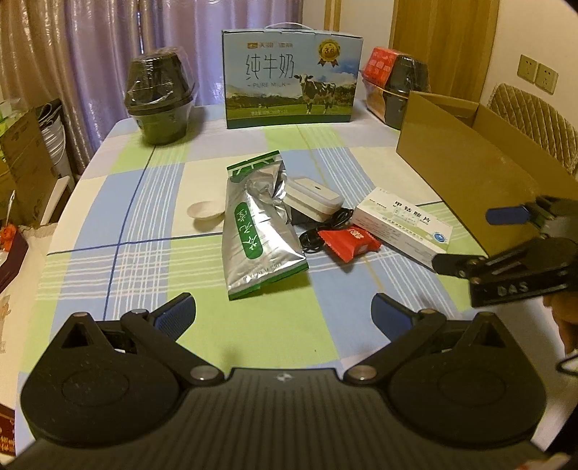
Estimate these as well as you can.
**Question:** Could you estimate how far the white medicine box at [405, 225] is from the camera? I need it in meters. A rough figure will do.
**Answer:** 0.29 meters

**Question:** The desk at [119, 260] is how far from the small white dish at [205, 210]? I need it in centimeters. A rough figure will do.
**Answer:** 12 centimeters

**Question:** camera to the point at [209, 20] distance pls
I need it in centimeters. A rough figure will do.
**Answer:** 100 centimeters

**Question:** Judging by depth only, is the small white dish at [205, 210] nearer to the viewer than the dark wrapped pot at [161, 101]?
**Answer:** yes

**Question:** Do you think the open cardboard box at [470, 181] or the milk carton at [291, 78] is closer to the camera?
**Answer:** the open cardboard box

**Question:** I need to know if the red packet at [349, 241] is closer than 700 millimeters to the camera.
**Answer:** yes

